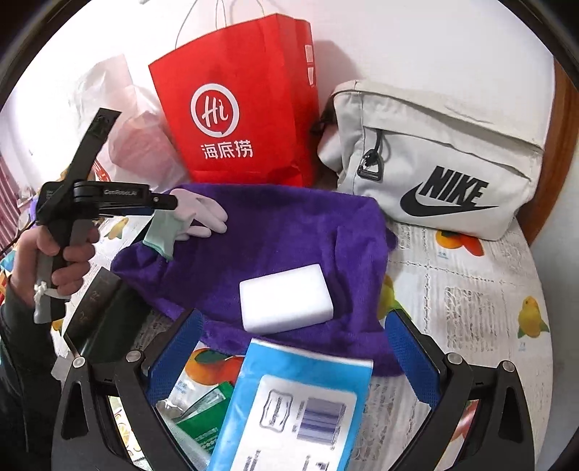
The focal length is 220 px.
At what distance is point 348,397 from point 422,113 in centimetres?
28.3

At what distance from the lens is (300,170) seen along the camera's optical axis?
0.30m

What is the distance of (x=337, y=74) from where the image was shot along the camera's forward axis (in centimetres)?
27.6

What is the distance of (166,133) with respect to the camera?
0.36 meters

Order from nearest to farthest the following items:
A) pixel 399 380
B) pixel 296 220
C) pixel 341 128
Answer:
pixel 399 380, pixel 341 128, pixel 296 220

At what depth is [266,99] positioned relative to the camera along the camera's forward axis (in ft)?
0.75

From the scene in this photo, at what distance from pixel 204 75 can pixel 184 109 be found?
7.1 cm

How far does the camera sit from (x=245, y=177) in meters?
0.33

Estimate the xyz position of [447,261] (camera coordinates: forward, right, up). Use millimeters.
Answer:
(236, 196, -20)

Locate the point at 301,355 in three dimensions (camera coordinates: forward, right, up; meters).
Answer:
(0.137, 0.005, -0.073)

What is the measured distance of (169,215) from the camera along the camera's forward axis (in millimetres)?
268

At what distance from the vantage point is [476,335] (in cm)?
16.7

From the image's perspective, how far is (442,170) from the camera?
0.682 ft

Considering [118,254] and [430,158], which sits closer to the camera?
[430,158]

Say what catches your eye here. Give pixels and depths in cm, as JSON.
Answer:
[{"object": "grey Nike pouch", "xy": [434, 163], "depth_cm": 20.8}, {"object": "fruit-print tablecloth", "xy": [470, 290], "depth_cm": 20.4}, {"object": "glove", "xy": [195, 217], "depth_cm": 29.3}, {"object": "red paper bag", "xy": [239, 105], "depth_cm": 24.1}, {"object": "towel", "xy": [297, 232], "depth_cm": 29.0}, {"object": "white sponge block", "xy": [286, 303], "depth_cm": 18.9}]

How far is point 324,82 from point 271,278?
1.044 ft

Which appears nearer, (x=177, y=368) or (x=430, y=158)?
(x=177, y=368)

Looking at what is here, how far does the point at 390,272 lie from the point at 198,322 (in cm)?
21.2
